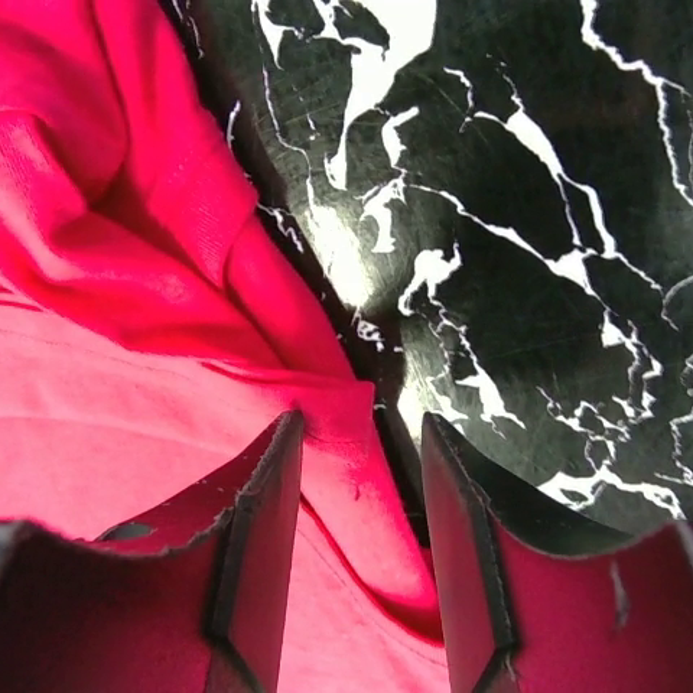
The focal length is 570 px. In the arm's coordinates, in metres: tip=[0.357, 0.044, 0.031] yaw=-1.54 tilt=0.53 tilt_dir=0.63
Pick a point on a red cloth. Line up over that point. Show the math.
Red cloth: at (109, 328)
Spot straight below the gripper: (375, 400)
Error right in the picture: about -0.058 m
Error up in the picture: about 0.028 m
Picture right, in the arm's axes = (cos(yaw), sin(yaw)) = (cos(-1.54), sin(-1.54)) = (0.031, -1.000)
Picture up, in the arm's axes = (-sin(yaw), cos(yaw)) = (1.000, 0.031)
Move = error right * picture right + error up * picture up = -0.058 * (0.031, -1.000) + 0.028 * (1.000, 0.031) = (0.026, 0.059) m
Target = tip + move = (0.357, 0.044) + (0.026, 0.059) = (0.383, 0.103) m
Length of the move = sqrt(0.026^2 + 0.059^2) = 0.064 m
Already lined up (within 0.02 m)? 0.064 >= 0.02, so no
